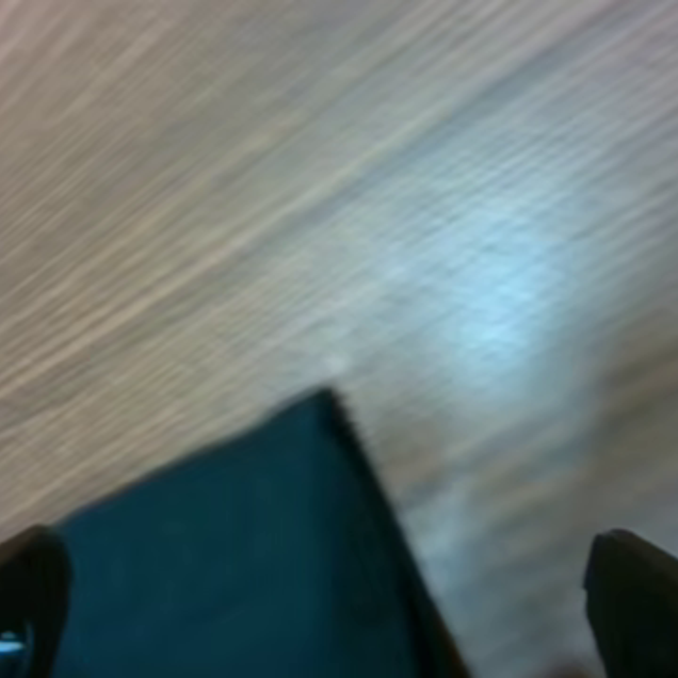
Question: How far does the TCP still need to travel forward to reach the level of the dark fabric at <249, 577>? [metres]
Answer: 0.078

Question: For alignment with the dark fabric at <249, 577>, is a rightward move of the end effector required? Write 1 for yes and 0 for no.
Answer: 0

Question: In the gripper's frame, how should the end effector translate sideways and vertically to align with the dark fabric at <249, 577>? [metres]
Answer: left by 0.026, down by 0.084

